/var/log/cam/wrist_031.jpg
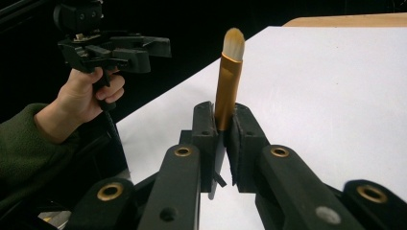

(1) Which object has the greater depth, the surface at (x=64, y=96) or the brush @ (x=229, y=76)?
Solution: The surface at (x=64, y=96)
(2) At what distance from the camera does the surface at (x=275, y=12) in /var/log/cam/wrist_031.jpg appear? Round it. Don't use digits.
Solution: Fifty-three inches
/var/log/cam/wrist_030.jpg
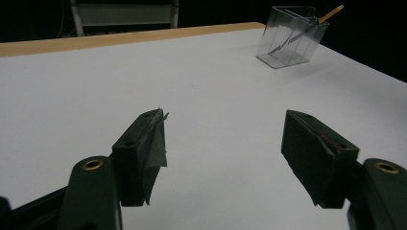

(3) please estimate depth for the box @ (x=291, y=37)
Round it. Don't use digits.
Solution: Fifteen inches
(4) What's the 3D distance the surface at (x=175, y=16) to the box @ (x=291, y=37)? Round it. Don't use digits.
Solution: Sixty inches
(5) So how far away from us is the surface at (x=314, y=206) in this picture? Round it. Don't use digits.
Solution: Eight inches
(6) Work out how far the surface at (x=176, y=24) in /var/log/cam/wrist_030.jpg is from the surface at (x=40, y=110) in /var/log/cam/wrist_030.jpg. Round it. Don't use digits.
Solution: Sixty-six inches
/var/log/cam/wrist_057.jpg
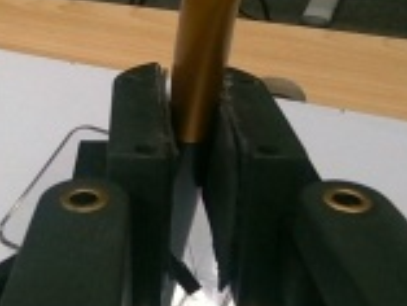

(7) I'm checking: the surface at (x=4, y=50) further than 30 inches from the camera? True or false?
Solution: False
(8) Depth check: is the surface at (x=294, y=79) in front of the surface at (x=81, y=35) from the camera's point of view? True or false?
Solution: True
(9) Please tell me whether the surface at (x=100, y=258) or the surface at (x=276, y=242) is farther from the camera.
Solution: The surface at (x=276, y=242)
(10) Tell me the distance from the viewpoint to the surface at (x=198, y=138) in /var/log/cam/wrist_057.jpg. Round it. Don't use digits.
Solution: Four inches
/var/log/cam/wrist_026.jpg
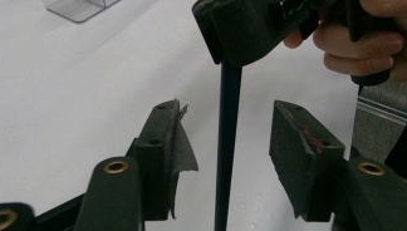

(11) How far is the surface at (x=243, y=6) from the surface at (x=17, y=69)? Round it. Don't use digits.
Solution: Ten inches
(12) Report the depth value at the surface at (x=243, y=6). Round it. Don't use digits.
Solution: Three inches
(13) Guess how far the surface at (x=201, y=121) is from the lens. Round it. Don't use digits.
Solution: Nine inches
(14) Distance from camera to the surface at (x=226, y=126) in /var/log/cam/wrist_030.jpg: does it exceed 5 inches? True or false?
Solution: True
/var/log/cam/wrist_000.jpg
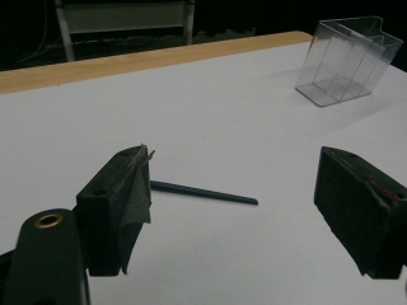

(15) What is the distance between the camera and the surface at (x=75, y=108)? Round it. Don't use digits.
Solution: Thirteen inches
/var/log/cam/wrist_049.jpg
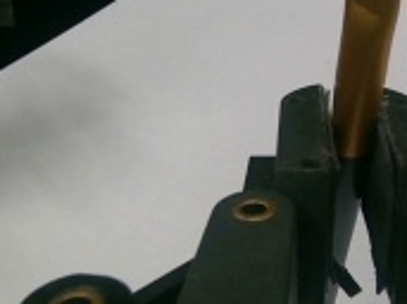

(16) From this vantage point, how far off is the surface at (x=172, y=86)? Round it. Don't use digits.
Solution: Eighteen inches
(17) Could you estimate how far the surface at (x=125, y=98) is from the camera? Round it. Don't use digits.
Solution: Eighteen inches
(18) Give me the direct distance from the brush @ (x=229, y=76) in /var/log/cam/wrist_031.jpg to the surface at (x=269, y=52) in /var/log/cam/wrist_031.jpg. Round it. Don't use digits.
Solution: Seventeen inches
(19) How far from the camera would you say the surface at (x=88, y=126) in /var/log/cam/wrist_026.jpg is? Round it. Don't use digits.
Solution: Nine inches
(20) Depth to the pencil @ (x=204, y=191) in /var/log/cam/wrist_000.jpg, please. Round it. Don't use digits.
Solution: Ten inches
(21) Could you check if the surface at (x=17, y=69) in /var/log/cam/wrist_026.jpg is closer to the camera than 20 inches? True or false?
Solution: True
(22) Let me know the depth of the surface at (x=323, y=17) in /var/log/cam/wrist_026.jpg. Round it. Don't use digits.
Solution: Seven inches
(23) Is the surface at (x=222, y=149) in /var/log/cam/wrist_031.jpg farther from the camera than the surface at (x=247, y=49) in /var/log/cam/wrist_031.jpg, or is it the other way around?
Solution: The surface at (x=247, y=49) in /var/log/cam/wrist_031.jpg
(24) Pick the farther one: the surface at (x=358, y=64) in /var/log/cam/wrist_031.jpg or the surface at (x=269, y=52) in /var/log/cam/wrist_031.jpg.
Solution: The surface at (x=269, y=52) in /var/log/cam/wrist_031.jpg
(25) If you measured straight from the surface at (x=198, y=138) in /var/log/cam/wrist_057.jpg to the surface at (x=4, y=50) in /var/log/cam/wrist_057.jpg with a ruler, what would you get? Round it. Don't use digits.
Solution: Fifteen inches
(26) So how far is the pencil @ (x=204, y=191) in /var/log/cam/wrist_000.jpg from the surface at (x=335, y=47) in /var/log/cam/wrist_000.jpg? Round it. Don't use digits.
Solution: Ten inches
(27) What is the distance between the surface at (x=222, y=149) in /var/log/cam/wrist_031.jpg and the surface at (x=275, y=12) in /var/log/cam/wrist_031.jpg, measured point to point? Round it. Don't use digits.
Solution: Fifty-nine inches
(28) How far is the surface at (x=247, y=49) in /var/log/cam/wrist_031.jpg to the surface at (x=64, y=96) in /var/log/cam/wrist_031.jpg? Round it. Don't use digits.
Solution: Sixteen inches
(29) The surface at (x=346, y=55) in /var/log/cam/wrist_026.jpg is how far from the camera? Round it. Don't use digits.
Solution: Seven inches
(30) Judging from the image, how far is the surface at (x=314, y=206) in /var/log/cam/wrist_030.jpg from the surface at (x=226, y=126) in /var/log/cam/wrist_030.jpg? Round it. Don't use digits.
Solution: Five inches
